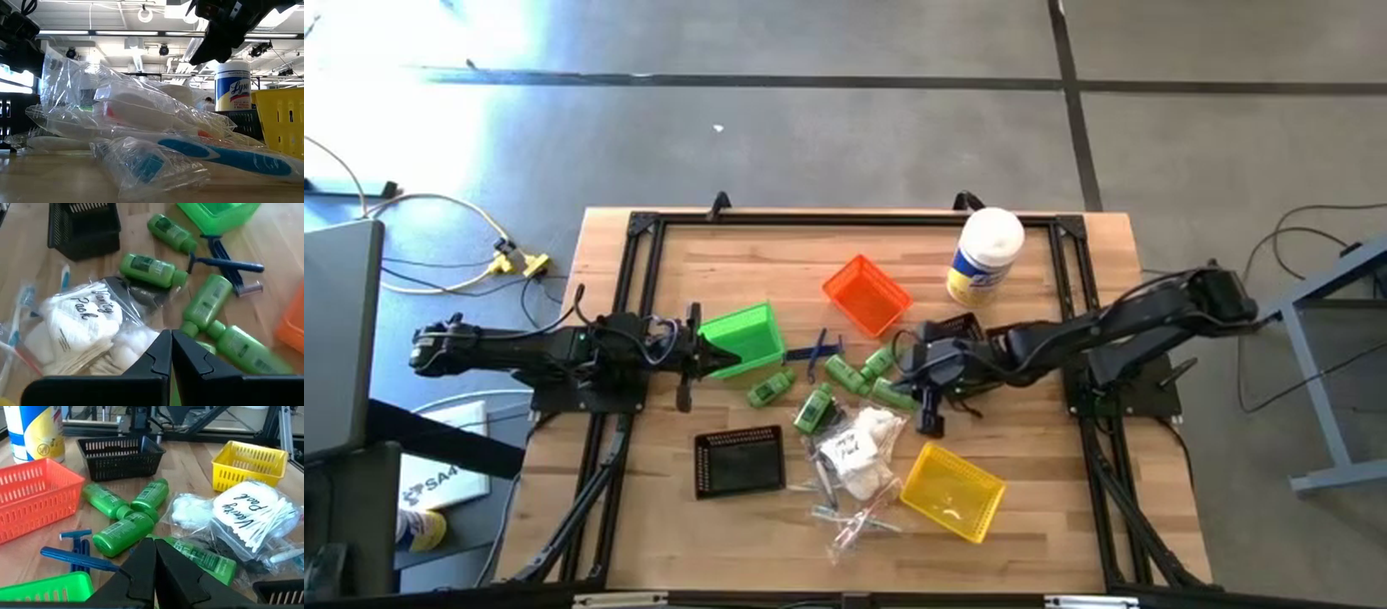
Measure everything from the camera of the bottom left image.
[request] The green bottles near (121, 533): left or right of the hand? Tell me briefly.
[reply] Measured against the claw, the green bottles near (121, 533) lies left.
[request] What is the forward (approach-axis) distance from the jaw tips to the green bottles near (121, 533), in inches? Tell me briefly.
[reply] The approach-axis offset between the TCP and the green bottles near (121, 533) is 7.3 inches.
